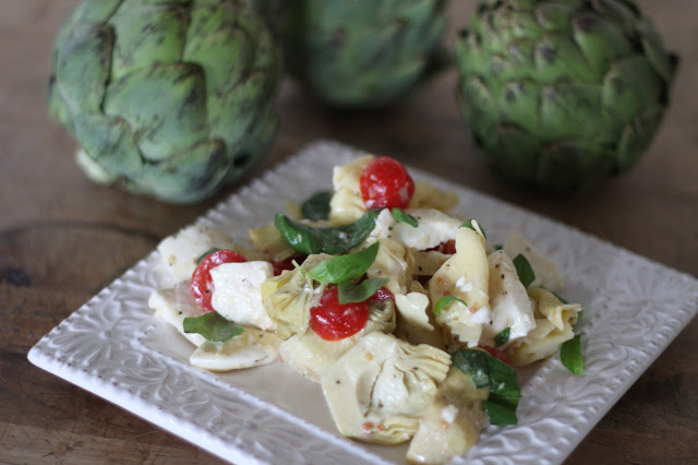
[request] Wider than 7 cm? I mean the artichoke heart at <383, 388>. Return a boolean.
[reply] false
[request] Looking at this picture, how long is the salad on plate at <377, 309> in centimetres? No need to be exact.
[reply] approximately 16 cm
[request] How far is the artichoke heart at <383, 388> away from the basil leaf at <325, 235> in centimetres? No need to be exact.
[reply] approximately 8 cm
